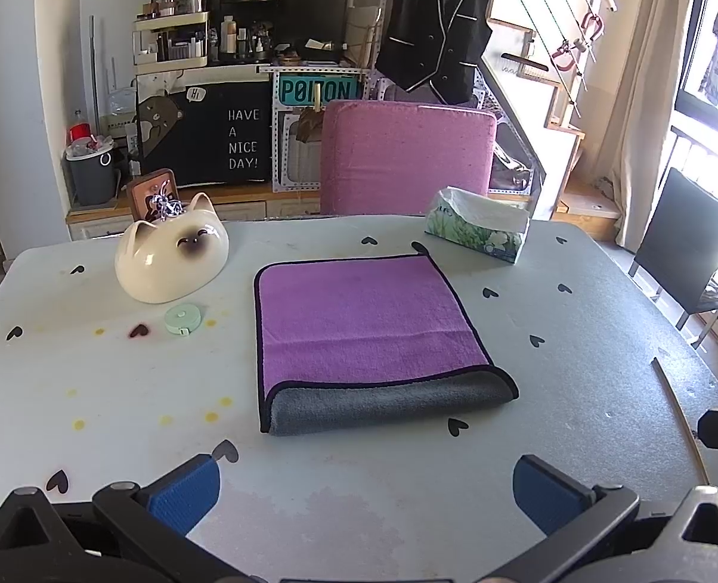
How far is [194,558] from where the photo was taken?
0.063m

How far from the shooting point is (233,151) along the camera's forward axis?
1.895m

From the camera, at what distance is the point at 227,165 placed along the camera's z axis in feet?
6.329

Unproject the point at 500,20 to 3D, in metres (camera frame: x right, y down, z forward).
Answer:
(0.610, -1.237, 1.653)

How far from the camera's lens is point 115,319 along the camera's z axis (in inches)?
21.83

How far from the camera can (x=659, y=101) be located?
2.133 m

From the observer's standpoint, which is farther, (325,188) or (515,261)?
(325,188)

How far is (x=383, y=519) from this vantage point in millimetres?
373

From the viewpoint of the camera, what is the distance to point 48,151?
1551 mm

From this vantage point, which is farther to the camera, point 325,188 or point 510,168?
point 510,168

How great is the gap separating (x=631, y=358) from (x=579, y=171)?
2.668 meters

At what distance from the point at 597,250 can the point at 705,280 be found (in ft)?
2.962

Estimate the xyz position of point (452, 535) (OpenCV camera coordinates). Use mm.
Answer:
(88, 225, 363)

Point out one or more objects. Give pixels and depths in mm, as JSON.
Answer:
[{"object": "pale table", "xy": [368, 493], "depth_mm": 394}, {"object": "green tape measure", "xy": [184, 318], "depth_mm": 550}, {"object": "pink chair", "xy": [407, 156], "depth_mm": 1774}, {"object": "purple towel", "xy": [368, 326], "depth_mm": 584}, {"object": "cat-shaped ceramic bowl", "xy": [171, 257], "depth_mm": 563}, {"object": "tissue box", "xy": [478, 225], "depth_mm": 732}]

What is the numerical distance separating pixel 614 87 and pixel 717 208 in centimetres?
163.7

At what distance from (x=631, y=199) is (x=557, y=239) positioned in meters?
2.174

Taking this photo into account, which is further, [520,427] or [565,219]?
[565,219]

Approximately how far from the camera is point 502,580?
5.6 centimetres
